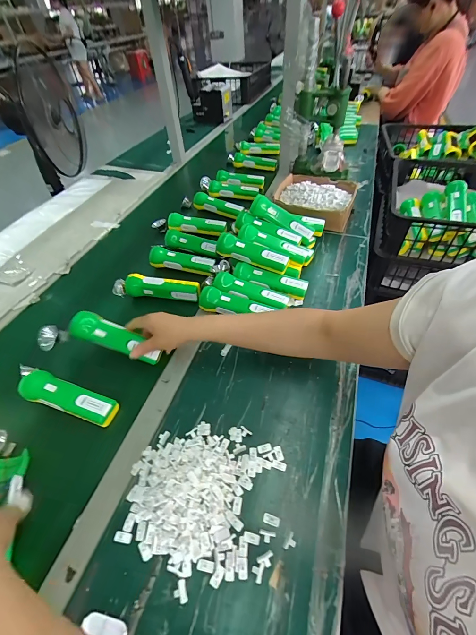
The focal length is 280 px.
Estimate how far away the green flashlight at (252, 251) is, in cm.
62.9
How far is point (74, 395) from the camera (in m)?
0.454
